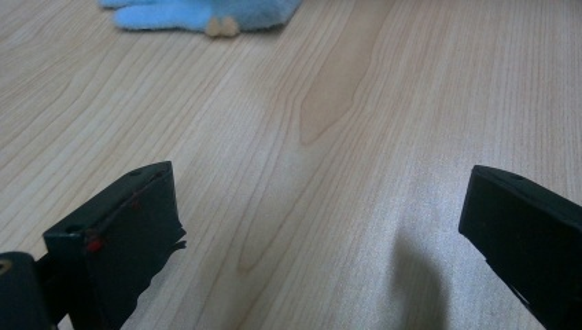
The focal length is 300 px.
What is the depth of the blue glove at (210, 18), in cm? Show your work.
Physical span ≈ 10.4 cm
Edges: (113, 18), (290, 18)
Span in pixels = 290 − 113 = 177 px
Distance = focal length × physical span ÷ span in pixels = 300 × 10.4 ÷ 177 = 17.6 cm
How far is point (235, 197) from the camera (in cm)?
12.0
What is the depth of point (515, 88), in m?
0.15
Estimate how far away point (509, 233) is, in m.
0.07
